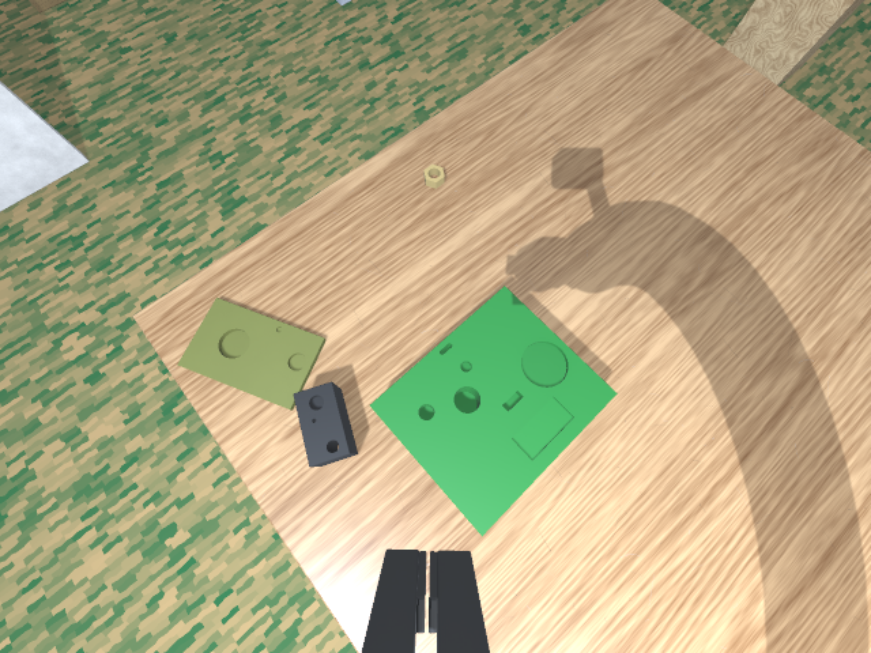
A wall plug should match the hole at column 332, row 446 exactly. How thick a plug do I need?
About 1.2 centimeters.
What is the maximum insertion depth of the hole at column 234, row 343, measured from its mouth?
About 0.7 centimeters.
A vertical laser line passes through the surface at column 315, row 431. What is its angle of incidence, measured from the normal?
About 0°.
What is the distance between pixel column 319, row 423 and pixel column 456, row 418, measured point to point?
About 13.8 centimeters.
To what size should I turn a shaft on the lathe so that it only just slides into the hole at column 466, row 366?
About 1.2 centimeters.
